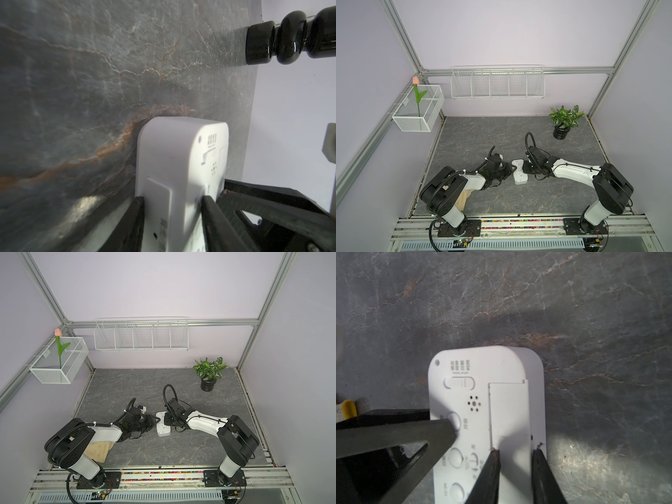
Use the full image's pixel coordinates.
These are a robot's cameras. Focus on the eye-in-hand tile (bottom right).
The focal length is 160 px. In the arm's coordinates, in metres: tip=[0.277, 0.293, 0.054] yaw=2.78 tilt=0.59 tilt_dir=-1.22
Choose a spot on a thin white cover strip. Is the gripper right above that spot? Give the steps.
Thin white cover strip: pixel (509, 407)
Spot straight below the gripper: (514, 460)
Offset right in the image: about -0.002 m
Offset up in the image: about 0.030 m
Image right, in the arm's axes = (cos(yaw), sin(yaw)) = (cos(2.78), sin(2.78)) = (-0.935, 0.354)
Image up, in the arm's axes = (-sin(yaw), cos(yaw)) = (-0.354, -0.935)
Move = offset right * image right + offset up * image up = -0.002 * (-0.935, 0.354) + 0.030 * (-0.354, -0.935) = (-0.009, -0.029) m
New position = tip + move = (0.277, 0.293) + (-0.009, -0.029) = (0.268, 0.264) m
Distance to move = sqrt((-0.009)^2 + (-0.029)^2) = 0.030 m
Lined up (within 0.02 m)? 0.030 >= 0.02, so no
